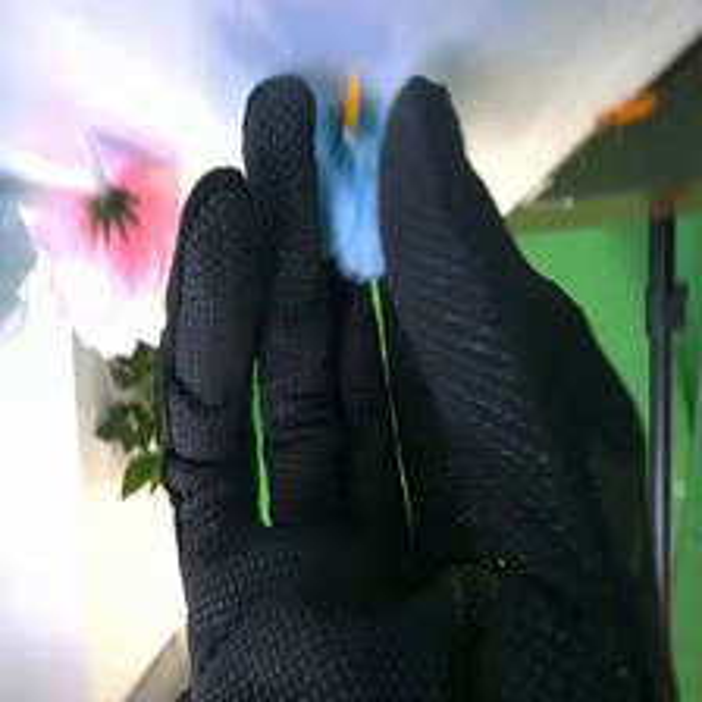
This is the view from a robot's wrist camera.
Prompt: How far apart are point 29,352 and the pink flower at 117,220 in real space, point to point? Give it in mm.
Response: approx. 2902 millimeters

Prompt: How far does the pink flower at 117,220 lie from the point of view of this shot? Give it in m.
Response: approx. 0.126 meters

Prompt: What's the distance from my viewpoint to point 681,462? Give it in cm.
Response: approx. 107.9 centimeters

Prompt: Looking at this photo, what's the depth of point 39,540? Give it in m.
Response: approx. 2.296 meters

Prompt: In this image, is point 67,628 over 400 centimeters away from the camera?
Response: no

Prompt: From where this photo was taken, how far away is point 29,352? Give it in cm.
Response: approx. 224.1 centimeters

